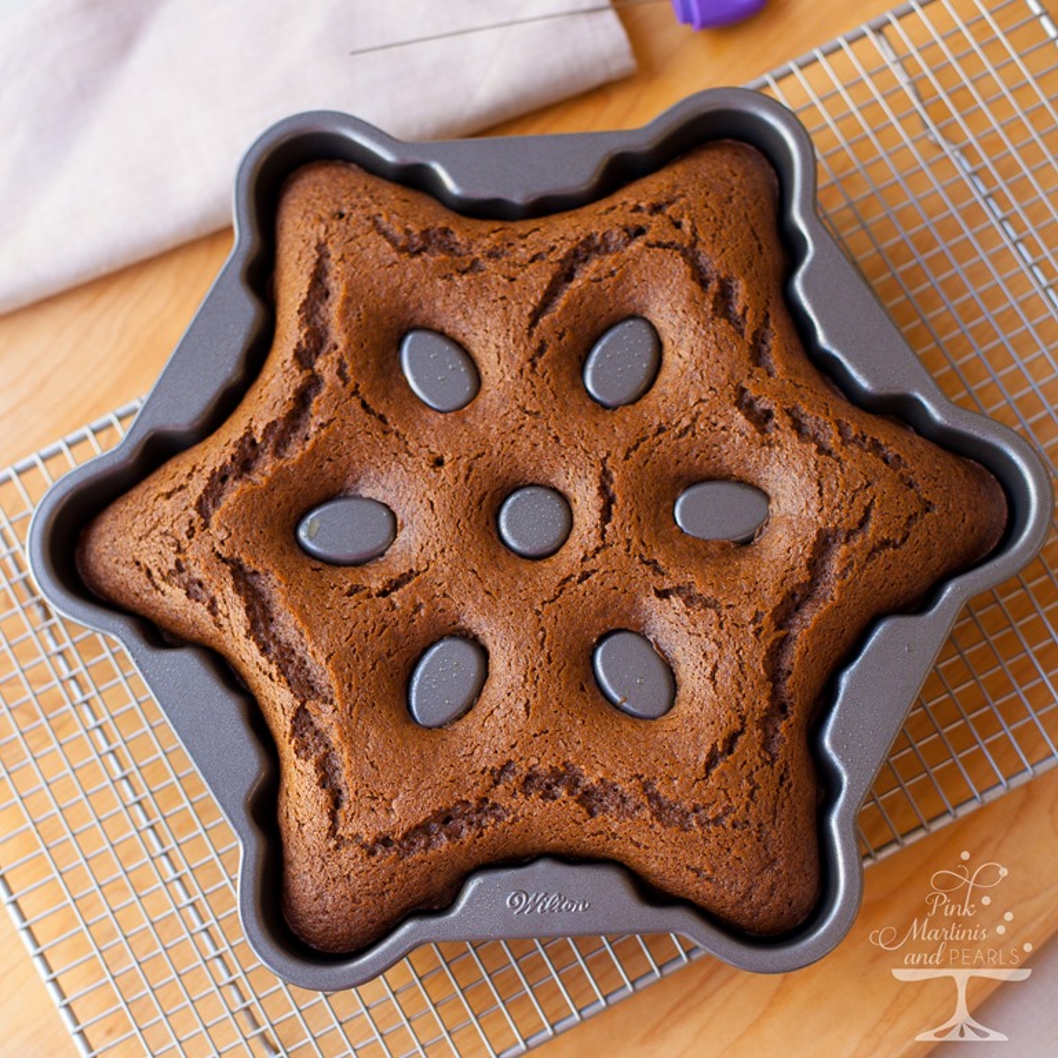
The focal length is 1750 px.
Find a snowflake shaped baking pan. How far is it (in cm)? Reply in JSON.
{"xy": [540, 537], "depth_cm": 45.0}
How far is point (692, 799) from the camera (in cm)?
44.1
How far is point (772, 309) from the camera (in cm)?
45.7
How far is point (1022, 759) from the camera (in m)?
0.482
